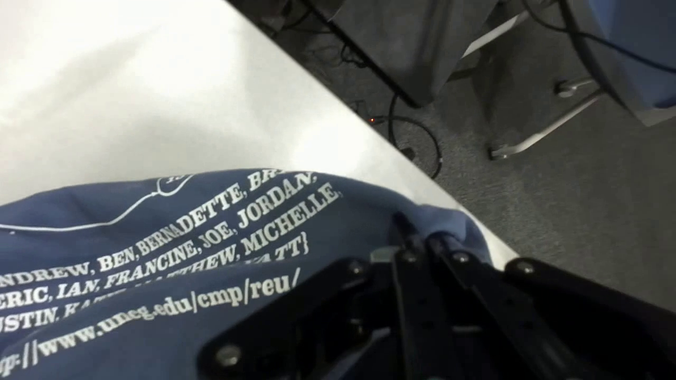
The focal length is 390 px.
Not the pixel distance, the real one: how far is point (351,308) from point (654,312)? 79 millimetres
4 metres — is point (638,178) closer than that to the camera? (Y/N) Y
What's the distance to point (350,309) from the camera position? 118 millimetres
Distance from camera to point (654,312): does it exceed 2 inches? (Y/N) Y
